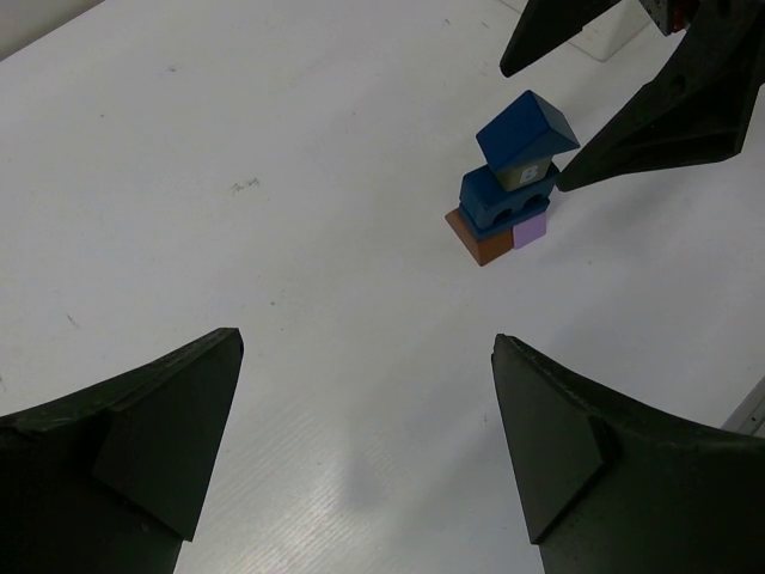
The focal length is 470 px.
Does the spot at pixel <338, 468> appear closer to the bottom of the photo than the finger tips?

Yes.

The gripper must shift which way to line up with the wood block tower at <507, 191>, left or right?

Right.

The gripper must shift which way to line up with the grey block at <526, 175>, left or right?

Right.

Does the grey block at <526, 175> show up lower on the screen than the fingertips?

No.

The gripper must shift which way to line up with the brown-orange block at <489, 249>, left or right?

Right.

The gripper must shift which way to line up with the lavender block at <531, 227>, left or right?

Right.

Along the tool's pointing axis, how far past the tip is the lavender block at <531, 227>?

18.2 cm.

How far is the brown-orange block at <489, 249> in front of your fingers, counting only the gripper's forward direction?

16.8 cm.

